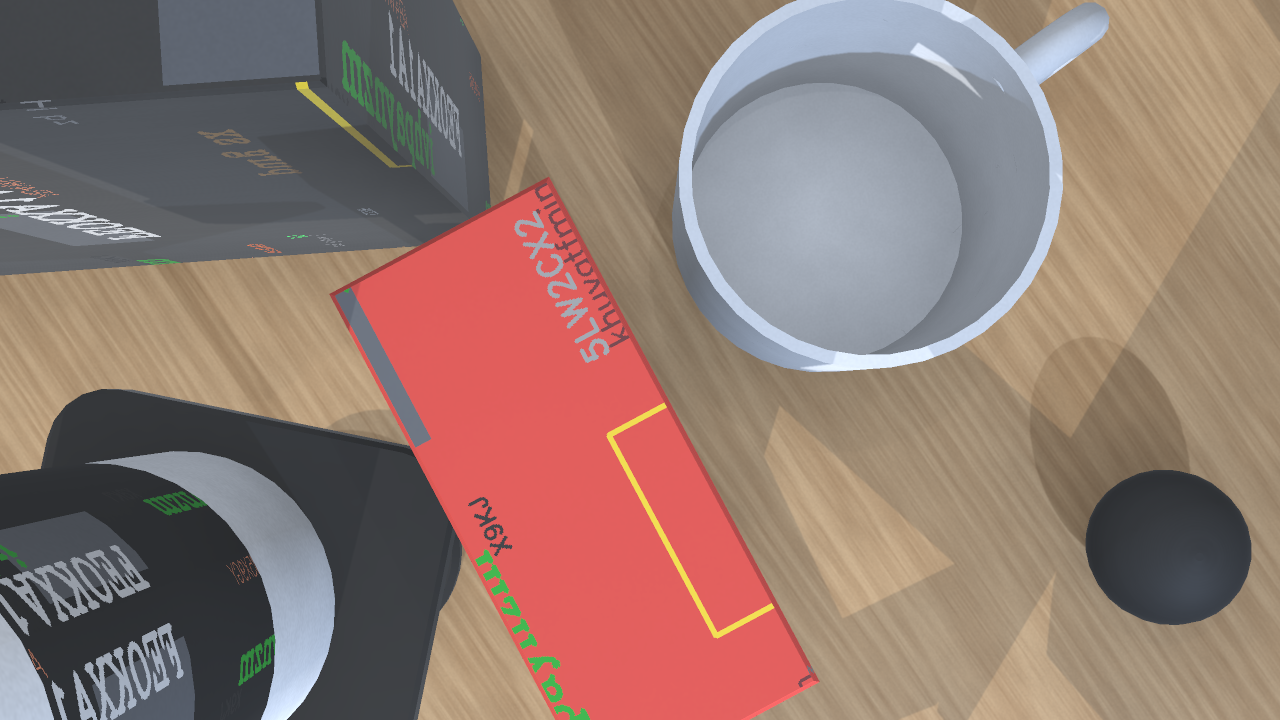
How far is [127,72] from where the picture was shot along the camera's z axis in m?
0.185

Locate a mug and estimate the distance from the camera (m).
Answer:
(871, 180), 0.380 m

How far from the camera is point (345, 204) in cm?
29.5

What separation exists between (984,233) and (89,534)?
0.255m

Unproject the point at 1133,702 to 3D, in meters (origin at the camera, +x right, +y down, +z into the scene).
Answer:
(0.145, 0.101, 0.381)

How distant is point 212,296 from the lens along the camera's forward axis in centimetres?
38.5

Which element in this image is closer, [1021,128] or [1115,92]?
[1021,128]

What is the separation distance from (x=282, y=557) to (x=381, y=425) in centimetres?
16.2

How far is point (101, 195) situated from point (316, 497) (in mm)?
77

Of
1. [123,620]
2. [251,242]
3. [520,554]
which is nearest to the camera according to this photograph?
[123,620]

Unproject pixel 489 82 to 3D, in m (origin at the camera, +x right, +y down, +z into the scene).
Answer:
(-0.045, -0.083, 0.386)

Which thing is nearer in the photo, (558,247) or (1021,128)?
(558,247)

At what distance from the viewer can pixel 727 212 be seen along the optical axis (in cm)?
38.0

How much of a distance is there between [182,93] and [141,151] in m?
0.041

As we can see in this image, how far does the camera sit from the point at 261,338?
385 mm

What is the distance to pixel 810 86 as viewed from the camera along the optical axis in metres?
0.381

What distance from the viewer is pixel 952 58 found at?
1.052 feet

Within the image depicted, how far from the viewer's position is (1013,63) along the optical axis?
297 mm
